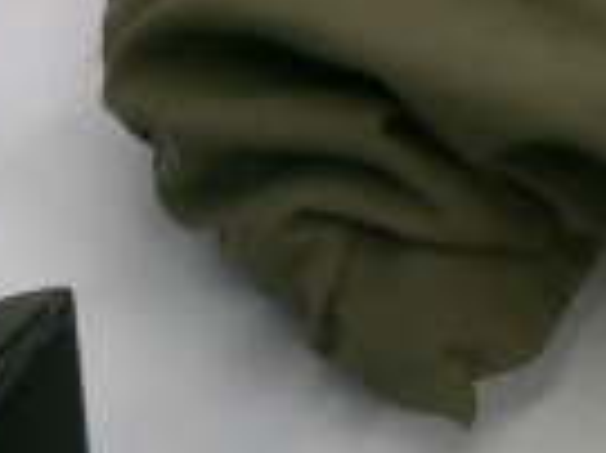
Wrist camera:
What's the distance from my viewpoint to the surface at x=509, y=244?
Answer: 20.7 cm
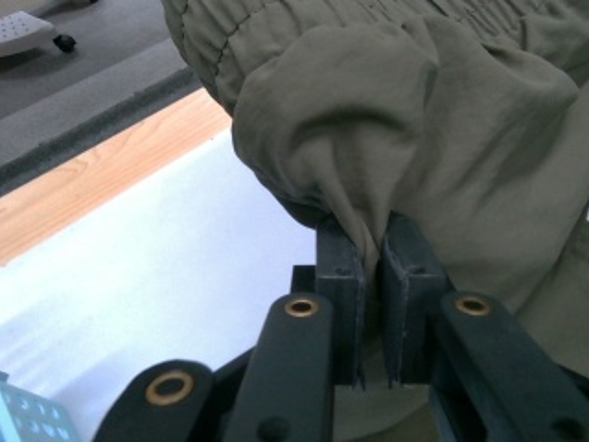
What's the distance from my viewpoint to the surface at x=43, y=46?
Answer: 156.8 cm
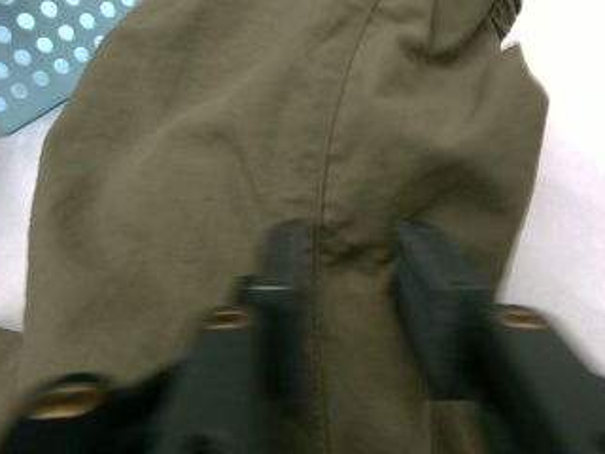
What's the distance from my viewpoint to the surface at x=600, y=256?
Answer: 15.4 cm
